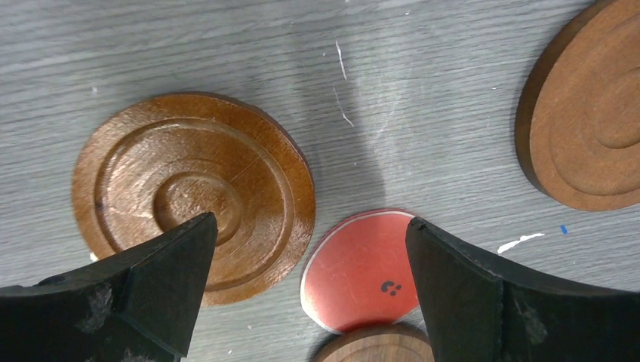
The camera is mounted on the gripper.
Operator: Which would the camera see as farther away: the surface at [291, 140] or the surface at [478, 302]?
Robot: the surface at [291, 140]
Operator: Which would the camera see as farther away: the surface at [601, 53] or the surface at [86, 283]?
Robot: the surface at [601, 53]
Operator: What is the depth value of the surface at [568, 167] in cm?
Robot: ~16.6 centimetres
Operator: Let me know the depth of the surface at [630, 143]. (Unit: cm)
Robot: ~16.6 centimetres
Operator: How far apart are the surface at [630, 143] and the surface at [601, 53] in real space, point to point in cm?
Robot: ~5.5 centimetres
